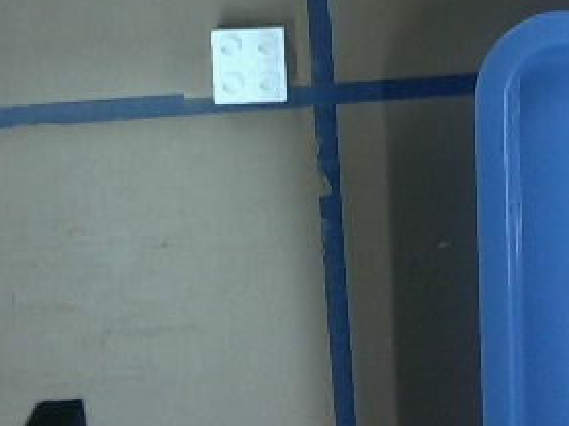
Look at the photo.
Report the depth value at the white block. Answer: Around 41.3 centimeters.
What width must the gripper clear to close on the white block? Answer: Around 3.1 centimeters.
